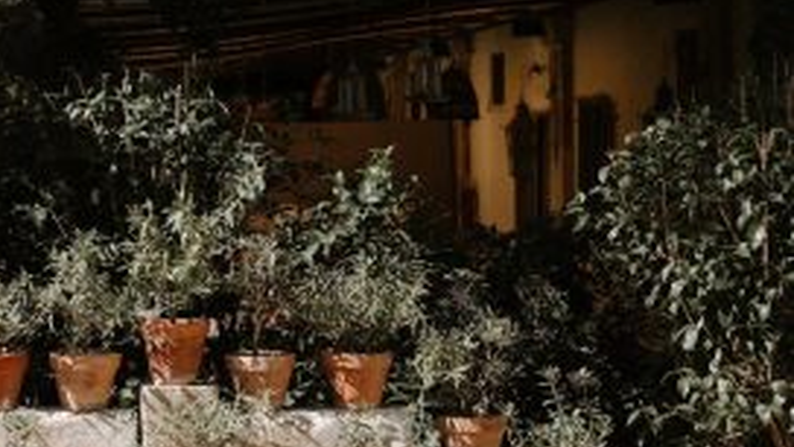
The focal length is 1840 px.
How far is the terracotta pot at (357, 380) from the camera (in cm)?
587.1
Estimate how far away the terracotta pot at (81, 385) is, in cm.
587.1
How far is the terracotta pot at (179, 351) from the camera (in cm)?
584.0
